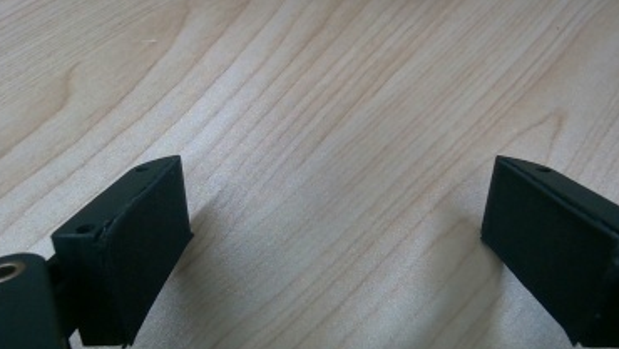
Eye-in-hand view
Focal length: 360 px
(1) Camera-to-surface at (485, 304) range? [cm] Answer in a sentence.
Solution: The camera is 9.4 cm from the surface at (485, 304).
(2) need distance the surface at (143, 159) to the surface at (322, 247)
[cm] Tell me briefly.
Solution: Around 6.1 cm.
(3) camera to the surface at (291, 201) distance pls
[cm] Tell me briefly.
Solution: Looks like 10.5 cm.
(4) From the camera, how far is the surface at (594, 72)? [cm] Tell me briefly.
Solution: Estimated at 12.6 cm.
(5) Does the surface at (143, 159) lie beyond 7 cm of the camera? Answer yes or no.
Solution: yes
(6) Checking: how far is the surface at (323, 156) from my camera right now? [cm] Answer in a sentence.
Solution: I'd estimate 11.2 cm.
